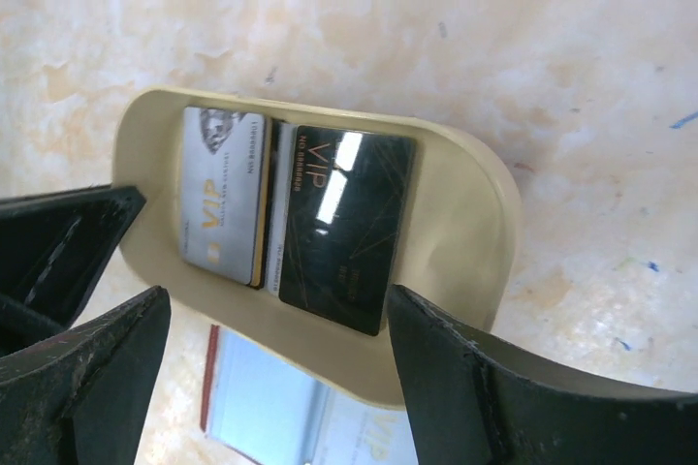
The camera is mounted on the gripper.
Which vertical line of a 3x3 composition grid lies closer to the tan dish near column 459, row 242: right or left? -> Right
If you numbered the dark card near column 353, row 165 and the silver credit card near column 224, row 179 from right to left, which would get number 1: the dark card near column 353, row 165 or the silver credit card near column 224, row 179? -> The dark card
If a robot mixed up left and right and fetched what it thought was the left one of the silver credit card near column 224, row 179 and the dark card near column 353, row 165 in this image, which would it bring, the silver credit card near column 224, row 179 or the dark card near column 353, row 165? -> The dark card
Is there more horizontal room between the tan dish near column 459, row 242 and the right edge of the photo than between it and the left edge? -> No
